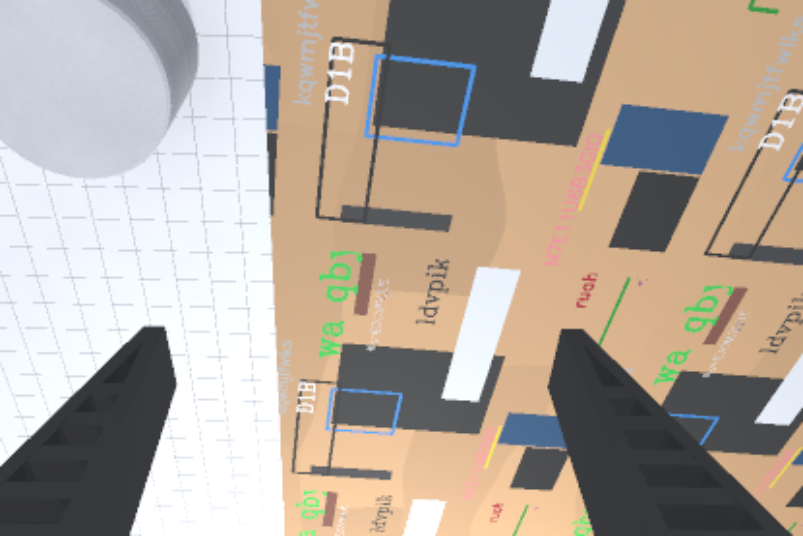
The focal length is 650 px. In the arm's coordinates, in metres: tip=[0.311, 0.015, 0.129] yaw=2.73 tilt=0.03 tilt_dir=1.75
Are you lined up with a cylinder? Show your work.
Cylinder: pixel (82, 62)
Spot straight below the gripper: (356, 89)
Offset right in the picture ≈ -0.076 m
Offset up in the picture ≈ 0.024 m
Picture right, in the arm's axes = (cos(yaw), sin(yaw)) = (cos(2.73), sin(2.73)) = (-0.916, 0.400)
Picture up, in the arm's axes = (-sin(yaw), cos(yaw)) = (-0.400, -0.916)
Move = offset right · picture right + offset up · picture up = -0.076 · (-0.916, 0.400) + 0.024 · (-0.400, -0.916) = (0.060, -0.052) m
New position = tip + move = (0.311, 0.015) + (0.060, -0.052) = (0.371, -0.037) m
Distance to move = √(0.060² + (-0.052)²) = 0.079 m
Lined up (within 0.02 m)? 0.079 ≥ 0.02, so no
